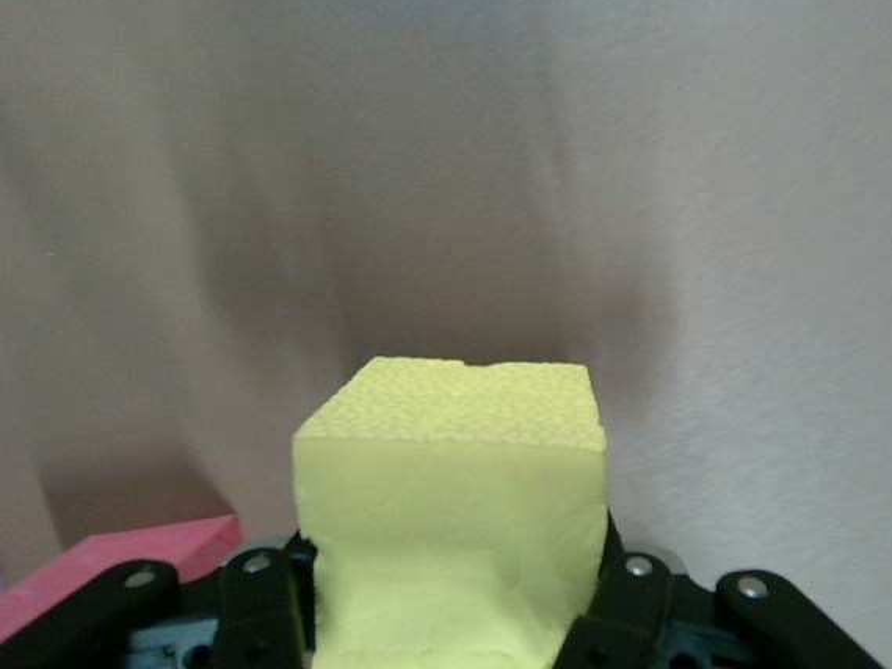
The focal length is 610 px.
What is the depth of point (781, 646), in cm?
9.2
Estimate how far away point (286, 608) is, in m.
0.09
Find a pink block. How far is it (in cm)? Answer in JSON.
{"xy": [196, 544], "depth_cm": 19.3}
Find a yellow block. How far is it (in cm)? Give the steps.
Pixel: (450, 477)
Edge pixels: (298, 513), (605, 513)
Span in the image = 605 − 298 = 307 px
Real span ≈ 5.8 cm
Distance from the camera = focal length × real span / span in the image = 610 × 5.8 / 307 = 11.5 cm
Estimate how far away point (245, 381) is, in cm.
20.0
